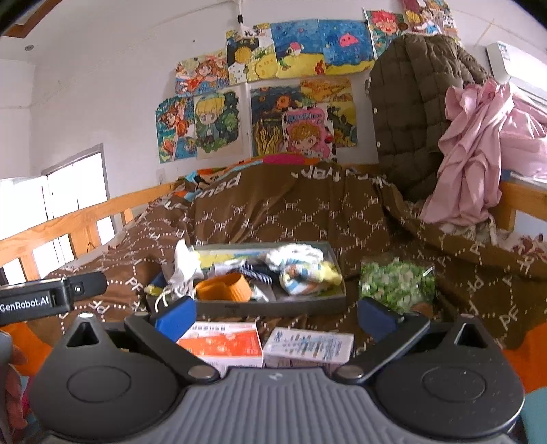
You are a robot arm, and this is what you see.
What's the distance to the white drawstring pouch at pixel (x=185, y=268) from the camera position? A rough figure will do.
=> about 17 in
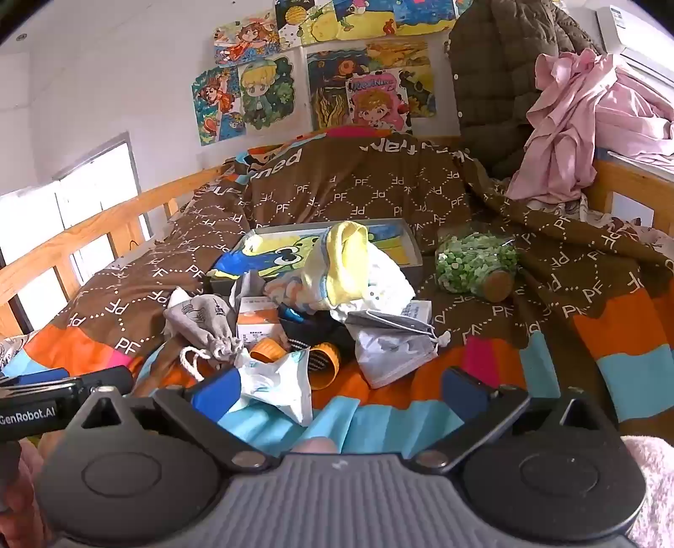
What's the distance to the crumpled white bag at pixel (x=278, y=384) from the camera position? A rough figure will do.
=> about 11 in
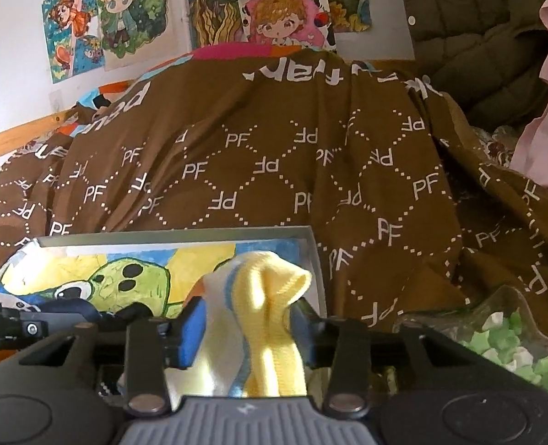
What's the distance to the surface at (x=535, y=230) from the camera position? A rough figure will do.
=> about 9 in
